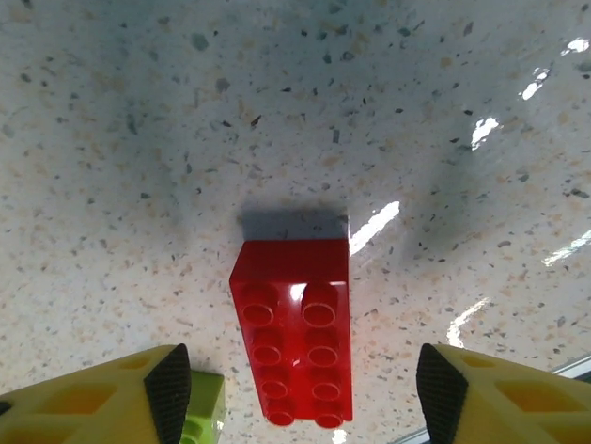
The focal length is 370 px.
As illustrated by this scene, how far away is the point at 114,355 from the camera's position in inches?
5.92

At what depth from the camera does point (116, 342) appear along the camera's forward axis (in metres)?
0.15

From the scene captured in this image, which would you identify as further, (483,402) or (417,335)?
(417,335)

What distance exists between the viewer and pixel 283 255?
10.4 centimetres

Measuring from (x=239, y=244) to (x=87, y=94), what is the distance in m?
0.06

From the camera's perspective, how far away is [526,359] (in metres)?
0.13

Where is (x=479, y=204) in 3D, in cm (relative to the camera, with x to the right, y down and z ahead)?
(4.9, -0.5, 9.8)

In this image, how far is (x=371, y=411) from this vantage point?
0.499 ft

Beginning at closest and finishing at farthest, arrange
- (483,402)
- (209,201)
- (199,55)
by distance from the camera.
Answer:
(483,402) < (199,55) < (209,201)

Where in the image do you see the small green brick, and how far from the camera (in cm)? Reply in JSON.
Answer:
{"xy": [203, 406], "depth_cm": 13.9}

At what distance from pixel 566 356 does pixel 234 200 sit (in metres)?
0.12

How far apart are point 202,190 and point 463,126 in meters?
0.07

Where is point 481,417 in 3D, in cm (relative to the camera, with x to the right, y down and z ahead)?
(3.2, 3.3, 6.2)

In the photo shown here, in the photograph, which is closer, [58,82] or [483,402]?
[483,402]

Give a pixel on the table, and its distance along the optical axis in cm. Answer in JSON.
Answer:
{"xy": [278, 110], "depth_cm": 9.1}

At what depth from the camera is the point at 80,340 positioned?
14.7 cm

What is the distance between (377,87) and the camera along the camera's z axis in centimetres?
8.5

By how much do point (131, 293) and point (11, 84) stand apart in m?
0.07

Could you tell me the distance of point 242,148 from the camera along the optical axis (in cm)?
9.7
